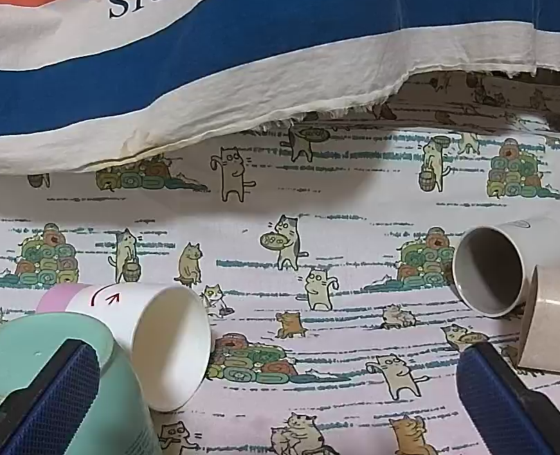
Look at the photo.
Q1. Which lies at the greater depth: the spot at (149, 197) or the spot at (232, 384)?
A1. the spot at (149, 197)

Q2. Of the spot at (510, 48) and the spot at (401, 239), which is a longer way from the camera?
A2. the spot at (401, 239)

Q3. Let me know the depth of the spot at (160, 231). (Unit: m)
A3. around 0.398 meters

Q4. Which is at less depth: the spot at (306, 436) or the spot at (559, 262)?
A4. the spot at (306, 436)

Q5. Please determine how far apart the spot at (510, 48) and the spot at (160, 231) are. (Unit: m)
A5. around 0.366 meters

